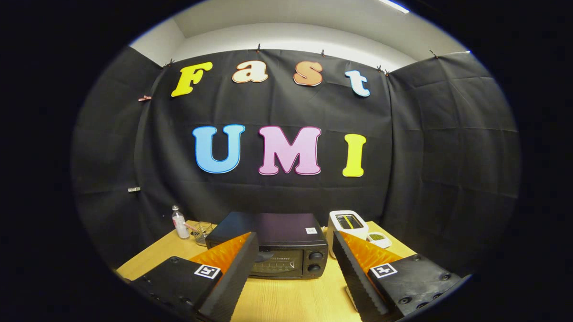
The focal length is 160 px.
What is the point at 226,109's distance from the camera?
0.831 metres

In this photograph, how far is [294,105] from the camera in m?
0.883

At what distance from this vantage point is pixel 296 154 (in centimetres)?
88.4

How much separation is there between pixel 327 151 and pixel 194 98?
936 millimetres

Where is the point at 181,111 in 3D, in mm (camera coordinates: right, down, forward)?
(-672, -374, 786)

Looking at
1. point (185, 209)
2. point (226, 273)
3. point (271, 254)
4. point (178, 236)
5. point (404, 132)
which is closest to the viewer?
point (226, 273)

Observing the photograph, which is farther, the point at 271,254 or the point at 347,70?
the point at 347,70

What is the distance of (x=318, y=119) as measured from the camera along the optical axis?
0.904 metres

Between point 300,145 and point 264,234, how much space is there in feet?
2.063

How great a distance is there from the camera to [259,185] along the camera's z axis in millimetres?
854

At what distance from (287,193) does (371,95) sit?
1.015 metres

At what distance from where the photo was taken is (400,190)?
2.882 feet

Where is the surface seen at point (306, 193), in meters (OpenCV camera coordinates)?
(0.115, 0.218, 0.882)

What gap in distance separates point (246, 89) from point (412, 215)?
145.3 cm

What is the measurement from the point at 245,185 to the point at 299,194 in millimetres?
316

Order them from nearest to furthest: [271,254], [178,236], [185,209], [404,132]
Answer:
[271,254] → [178,236] → [185,209] → [404,132]

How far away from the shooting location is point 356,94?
945 millimetres

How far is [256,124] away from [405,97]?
1123mm

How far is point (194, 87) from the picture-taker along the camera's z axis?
0.795m

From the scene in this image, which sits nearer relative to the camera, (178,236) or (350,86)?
(178,236)

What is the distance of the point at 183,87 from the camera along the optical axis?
787mm

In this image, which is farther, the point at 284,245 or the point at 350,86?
the point at 350,86

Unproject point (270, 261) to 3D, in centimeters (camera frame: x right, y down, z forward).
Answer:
(-4.6, 29.2, 31.9)
